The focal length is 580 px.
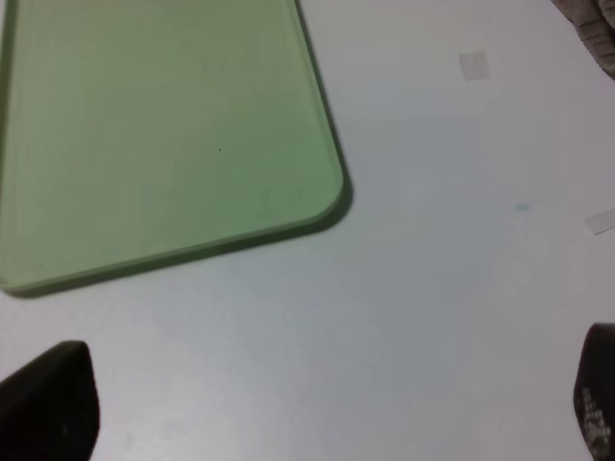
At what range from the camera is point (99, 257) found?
0.403m

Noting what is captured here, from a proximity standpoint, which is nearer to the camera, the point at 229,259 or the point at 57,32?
the point at 229,259

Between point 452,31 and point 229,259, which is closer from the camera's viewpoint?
point 229,259

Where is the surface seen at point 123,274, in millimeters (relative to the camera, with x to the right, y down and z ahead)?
(-128, 27, 398)

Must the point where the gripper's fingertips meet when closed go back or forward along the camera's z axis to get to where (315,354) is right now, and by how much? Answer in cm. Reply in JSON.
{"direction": "forward", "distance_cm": 23.5}

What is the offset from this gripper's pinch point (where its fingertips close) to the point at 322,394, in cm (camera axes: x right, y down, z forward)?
(0.2, 6.4, 22.2)

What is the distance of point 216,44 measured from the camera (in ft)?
1.619

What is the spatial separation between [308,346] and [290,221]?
86 mm

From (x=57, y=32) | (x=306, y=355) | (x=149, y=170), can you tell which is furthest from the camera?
(x=57, y=32)

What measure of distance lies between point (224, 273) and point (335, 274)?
7.5 centimetres

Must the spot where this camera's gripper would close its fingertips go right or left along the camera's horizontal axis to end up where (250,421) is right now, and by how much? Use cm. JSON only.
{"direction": "left", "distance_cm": 4.0}

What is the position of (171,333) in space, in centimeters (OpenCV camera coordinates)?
(-9.0, 6.3, 37.4)

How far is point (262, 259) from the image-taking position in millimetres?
394

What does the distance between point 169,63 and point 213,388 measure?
0.276m

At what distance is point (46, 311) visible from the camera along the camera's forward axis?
0.390m

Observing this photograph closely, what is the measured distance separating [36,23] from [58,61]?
61 mm

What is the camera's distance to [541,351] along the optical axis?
13.63 inches

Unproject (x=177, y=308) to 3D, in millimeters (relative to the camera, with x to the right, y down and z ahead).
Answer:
(-89, 48, 382)

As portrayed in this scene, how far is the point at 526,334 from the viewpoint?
35.2 centimetres

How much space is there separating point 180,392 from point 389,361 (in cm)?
12.8

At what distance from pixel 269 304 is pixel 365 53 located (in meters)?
0.229

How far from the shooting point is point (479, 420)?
33.1 centimetres

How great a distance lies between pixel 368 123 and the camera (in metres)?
0.442

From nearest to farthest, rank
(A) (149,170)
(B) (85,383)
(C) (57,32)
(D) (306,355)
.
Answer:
1. (B) (85,383)
2. (D) (306,355)
3. (A) (149,170)
4. (C) (57,32)

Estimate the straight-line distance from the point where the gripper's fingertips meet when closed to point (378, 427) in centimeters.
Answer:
22.8

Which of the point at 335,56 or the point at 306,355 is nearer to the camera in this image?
the point at 306,355

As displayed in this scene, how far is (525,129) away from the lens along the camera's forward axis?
16.68 inches
